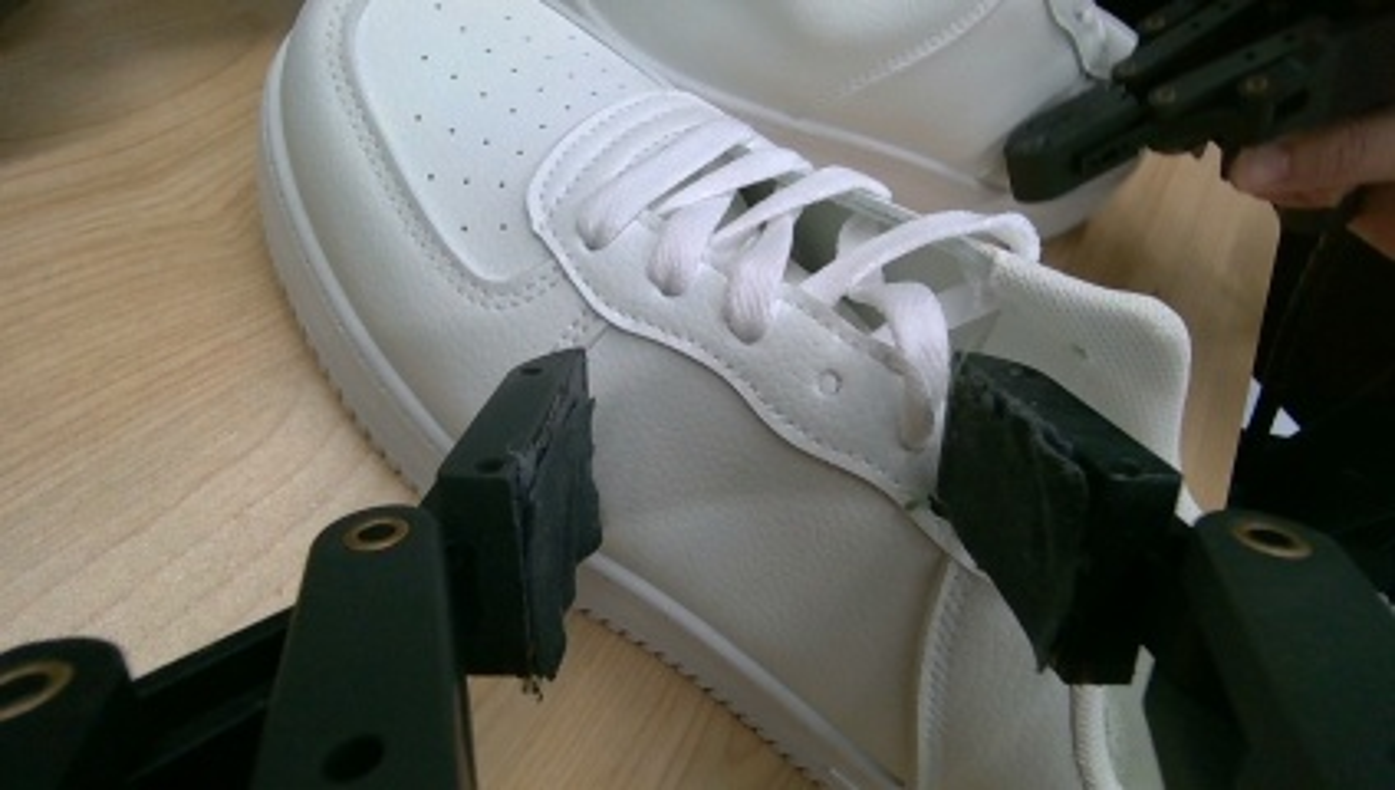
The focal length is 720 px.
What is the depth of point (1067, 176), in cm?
23.4
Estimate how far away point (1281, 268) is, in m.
0.420
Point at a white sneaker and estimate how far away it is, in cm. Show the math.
Pixel: (501, 185)
Opposite edges: (620, 625), (823, 172)
Apparent size = sqrt((823 - 620)^2 + (625 - 172)^2) = 496 px
Physical size: about 10.0 cm
Depth = focal length * physical size / apparent size = 720 * 10.0 / 496 = 14.5 cm
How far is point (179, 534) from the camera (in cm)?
14.1
